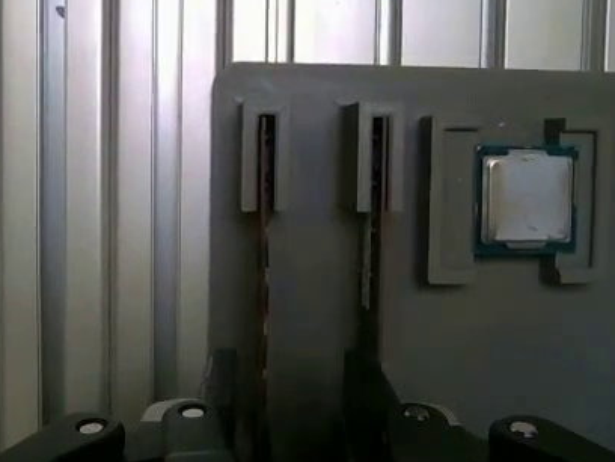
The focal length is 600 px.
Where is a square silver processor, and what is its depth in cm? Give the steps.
Location: (528, 184)
Edges: (526, 247), (528, 150)
Size in pixels = sqrt((528 - 526)**2 + (247 - 150)**2) = 97 px
True size ~ 3.3 cm
Distance from the camera = focal length * true size / size in pixels = 600 * 3.3 / 97 = 20.4 cm
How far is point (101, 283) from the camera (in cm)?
21.2
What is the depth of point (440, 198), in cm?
20.0
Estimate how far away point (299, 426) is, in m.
0.21
